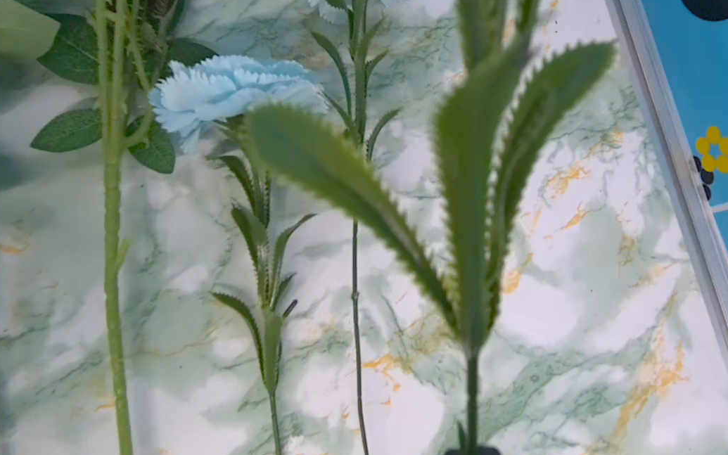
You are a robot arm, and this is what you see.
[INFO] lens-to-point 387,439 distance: 247 mm
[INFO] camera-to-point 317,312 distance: 253 mm
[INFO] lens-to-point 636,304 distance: 258 mm
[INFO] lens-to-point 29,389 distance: 246 mm
